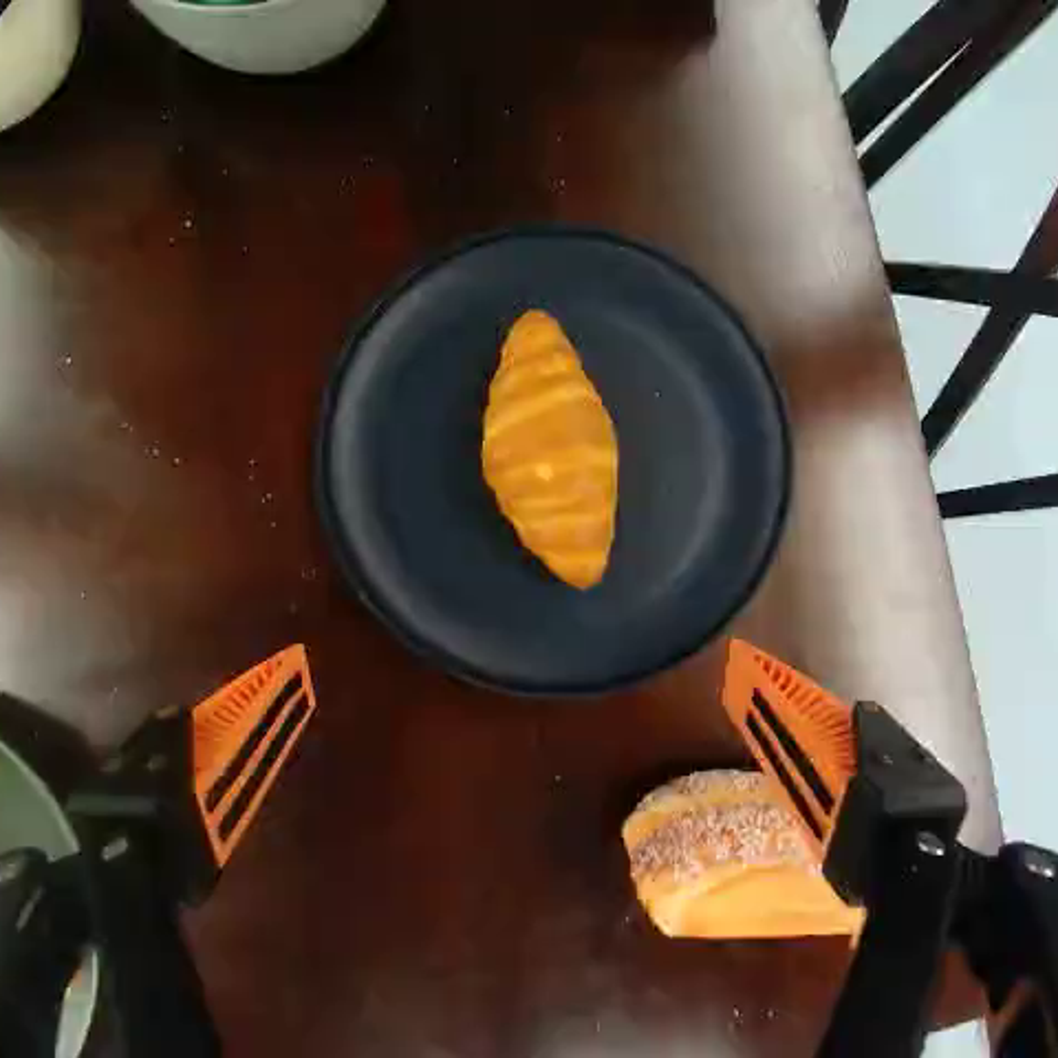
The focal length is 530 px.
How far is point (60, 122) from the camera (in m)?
0.293
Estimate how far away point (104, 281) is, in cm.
29.0
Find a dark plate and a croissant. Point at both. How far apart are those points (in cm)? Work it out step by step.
Dark plate: pixel (397, 474), depth: about 28.9 cm
Croissant: pixel (552, 452), depth: about 25.1 cm
Difference across the image: about 8.3 cm
Depth difference = 28.9 - 25.1 = 3.8 cm
Total distance = sqrt(difference across the image^2 + depth difference^2) = sqrt(8.3^2 + 3.8^2) = 9.1 cm
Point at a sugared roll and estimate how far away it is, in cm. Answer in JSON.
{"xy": [728, 849], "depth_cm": 23.8}
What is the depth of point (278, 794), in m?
0.282
